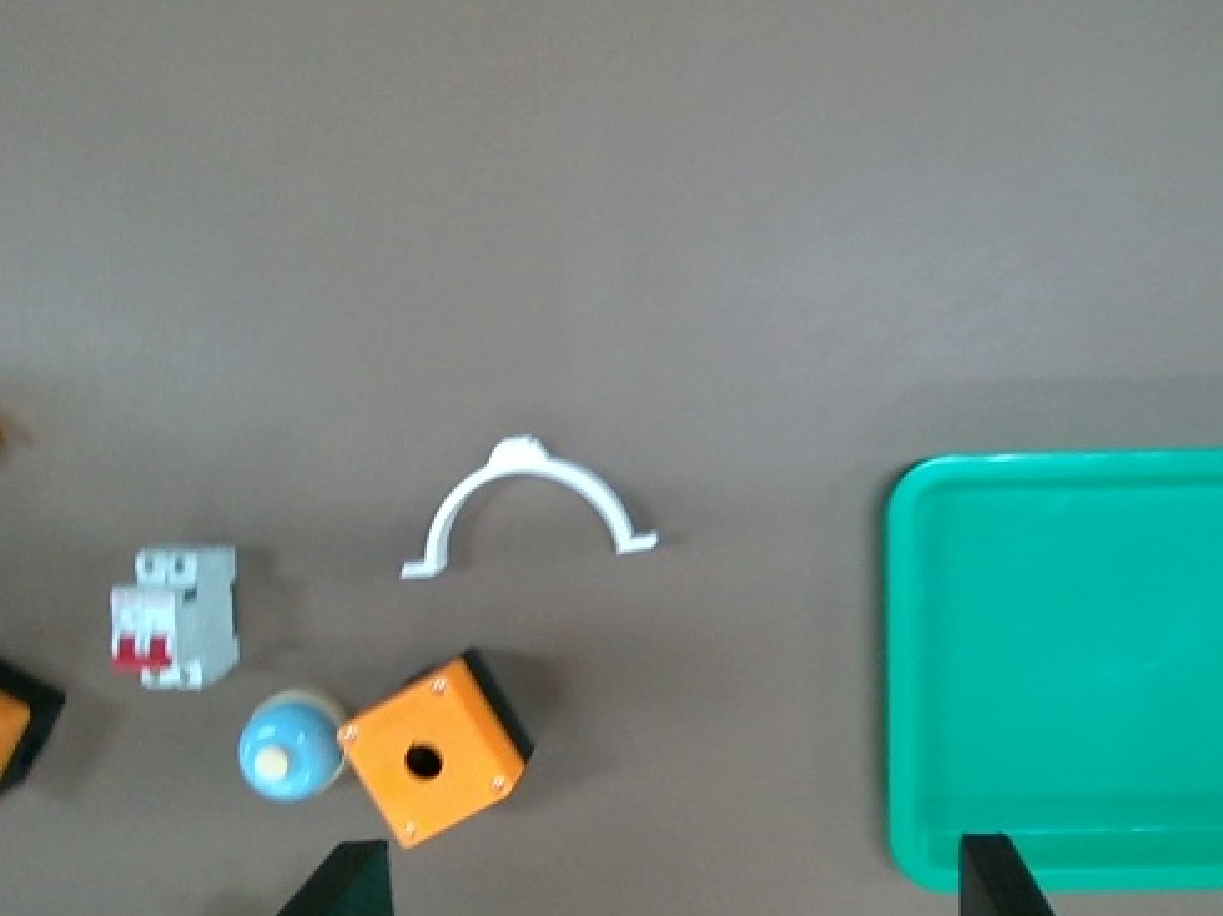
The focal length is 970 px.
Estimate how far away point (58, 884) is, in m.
0.615
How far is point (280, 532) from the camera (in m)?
0.587
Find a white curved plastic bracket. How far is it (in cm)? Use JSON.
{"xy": [520, 455], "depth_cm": 56.4}
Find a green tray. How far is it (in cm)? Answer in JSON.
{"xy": [1174, 662], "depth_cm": 58.3}
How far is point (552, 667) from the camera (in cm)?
59.2
